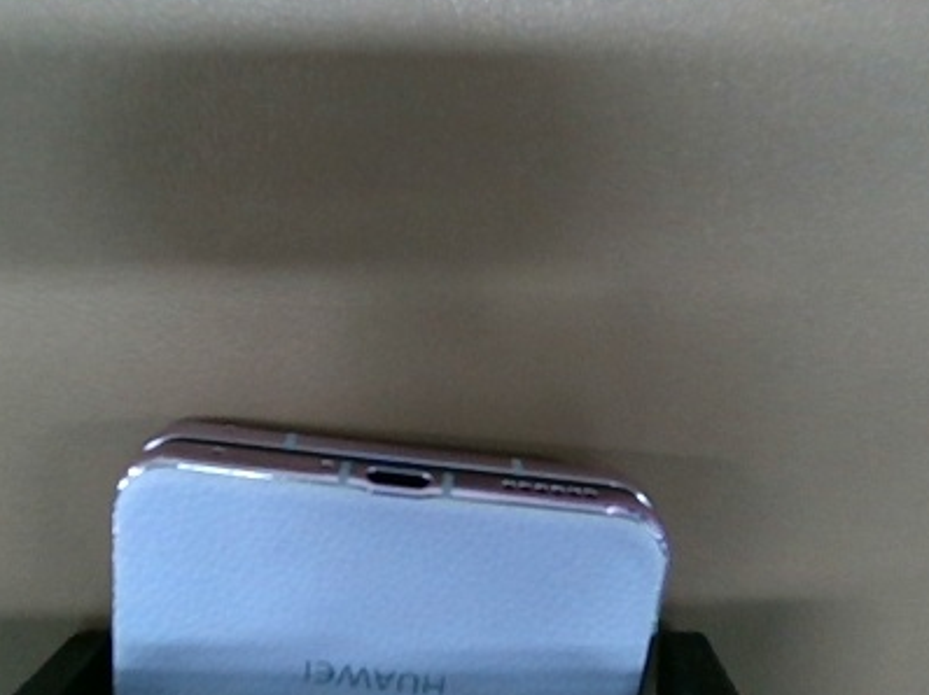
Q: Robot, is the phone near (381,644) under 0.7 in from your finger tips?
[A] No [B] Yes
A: A
